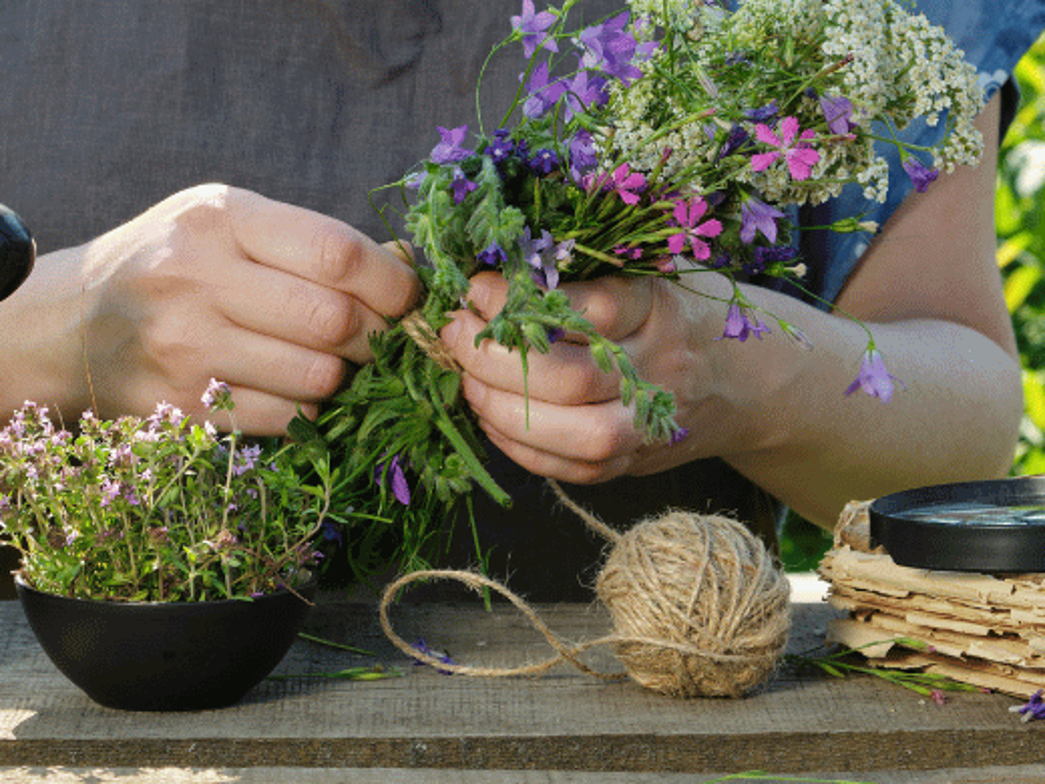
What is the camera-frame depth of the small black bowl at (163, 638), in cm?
190.9
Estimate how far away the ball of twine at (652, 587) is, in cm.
193.5
